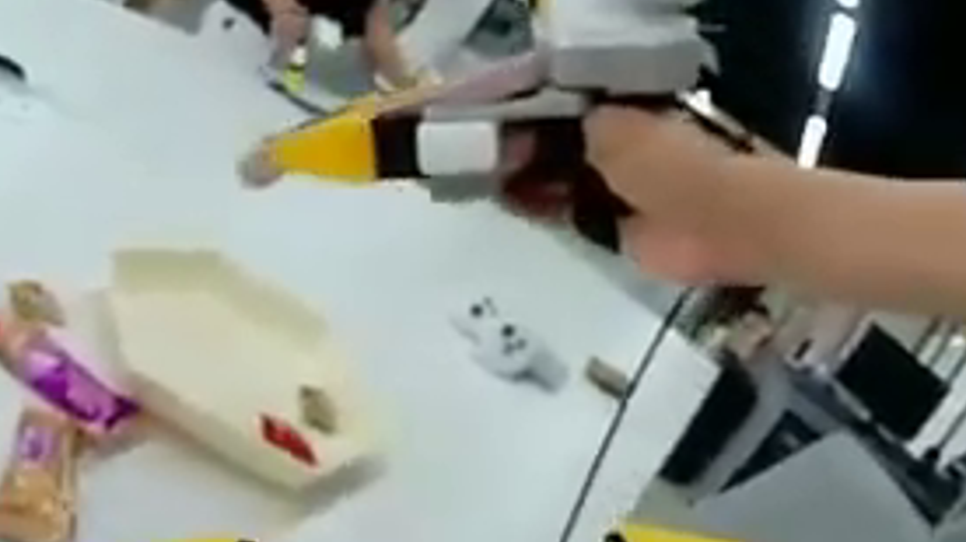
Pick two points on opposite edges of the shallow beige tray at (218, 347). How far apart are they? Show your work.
Actual size ~ 20.5 cm
Opposite edges: (108, 287), (376, 447)
Size in pixels = sqrt((376 - 108)**2 + (447 - 287)**2) = 312 px
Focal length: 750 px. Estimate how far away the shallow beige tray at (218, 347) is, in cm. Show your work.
Distance = focal length * actual size / size in pixels = 750 * 20.5 / 312 = 49.3 cm
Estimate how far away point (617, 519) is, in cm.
62.0
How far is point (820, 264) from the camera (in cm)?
28.9
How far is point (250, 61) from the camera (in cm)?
161.4
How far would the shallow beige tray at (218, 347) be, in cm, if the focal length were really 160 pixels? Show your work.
Distance = focal length * actual size / size in pixels = 160 * 20.5 / 312 = 10.5 cm
